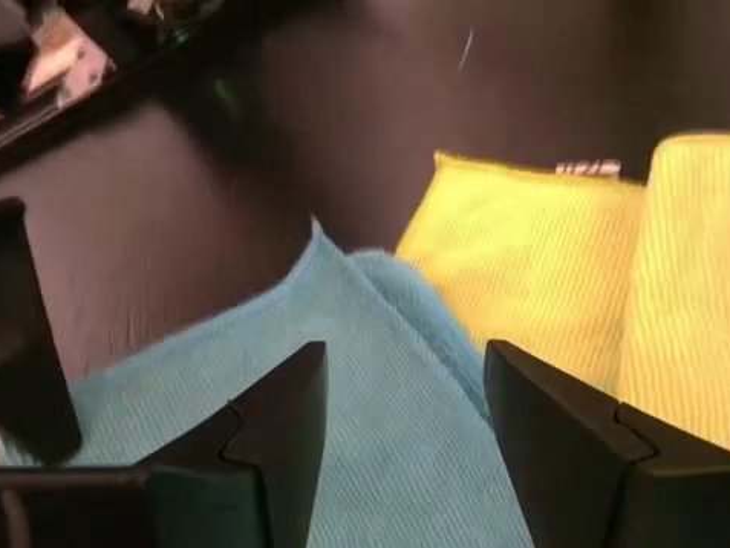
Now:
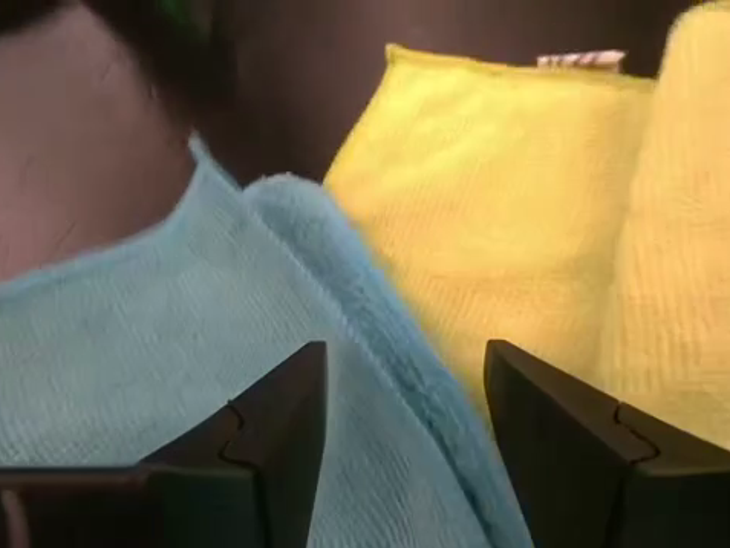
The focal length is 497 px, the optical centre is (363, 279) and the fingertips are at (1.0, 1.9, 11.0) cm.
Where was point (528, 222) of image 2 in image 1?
[557, 296]
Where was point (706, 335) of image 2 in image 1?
[695, 380]
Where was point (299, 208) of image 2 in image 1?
[392, 275]
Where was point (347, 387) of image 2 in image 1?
[442, 420]
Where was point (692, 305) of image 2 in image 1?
[684, 359]
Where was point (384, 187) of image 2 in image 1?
[442, 265]
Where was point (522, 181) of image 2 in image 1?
[550, 264]
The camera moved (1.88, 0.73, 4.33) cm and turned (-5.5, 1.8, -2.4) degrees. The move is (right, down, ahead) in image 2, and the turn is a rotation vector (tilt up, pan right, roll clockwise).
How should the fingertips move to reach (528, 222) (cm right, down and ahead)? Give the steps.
Match in image 1: (557, 296)
Lens distortion: small
Without the rotation = (557, 296) rotated by (5.5, -1.8, 2.4) degrees = (539, 256)
Disparity in y = 256 - 222 = 34 px
Pixels from centre = 256 - 279 = -23 px
Depth = (focal length * move down - pixels from centre * move ahead) / disparity = (497 * 0.73 - (-23) * 4.33) / 34 = (362.81 - (-99.59)) / 34 = 462.4 / 34 = 13.6 cm
Right of the camera = (x - centre x) * depth / focal length = (528 - 363) * 13.6 / 497 = 4.5 cm
Down from the camera = (y - centre y) * depth / focal length = (222 - 279) * 13.6 / 497 = -1.6 cm
From the fingertips = (right, down, depth) - fingertips = (4.5, -1.6, 13.6) - (1.0, 1.9, 11.0) = (3.5, -3.5, 2.6) cm
If I closed now, would that point be between the fingertips? no
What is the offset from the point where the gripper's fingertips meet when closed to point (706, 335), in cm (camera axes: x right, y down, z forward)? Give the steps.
Match in image 1: (695, 380)
Lens distortion: small
Without the rotation = (695, 380) rotated by (5.5, -1.8, 2.4) degrees = (665, 343)
Disparity in x = 665 - 706 = -41 px
Pixels from centre = 665 - 363 = 302 px
Depth = (focal length * move right - pixels from centre * move ahead) / disparity = (497 * 1.88 - 302 * 4.33) / (-41) = (934.36 - 1307.66) / (-41) = -373.3 / (-41) = 9.1 cm
Right of the camera = (x - centre x) * depth / focal length = (706 - 363) * 9.1 / 497 = 6.3 cm
Down from the camera = (y - centre y) * depth / focal length = (335 - 279) * 9.1 / 497 = 1.0 cm
From the fingertips = (right, down, depth) - fingertips = (6.3, 1.0, 9.1) - (1.0, 1.9, 11.0) = (5.3, -0.9, -1.9) cm
If I closed now, would that point be between the fingertips? no
